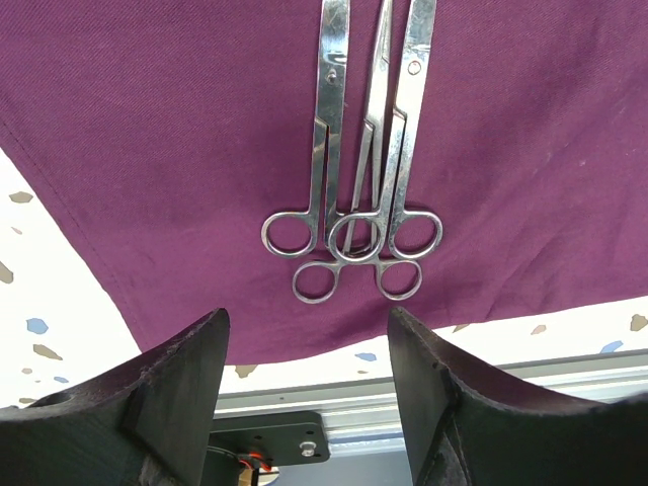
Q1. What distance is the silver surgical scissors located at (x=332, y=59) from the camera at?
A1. 13.9 cm

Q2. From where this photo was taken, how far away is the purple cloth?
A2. 15.7 cm

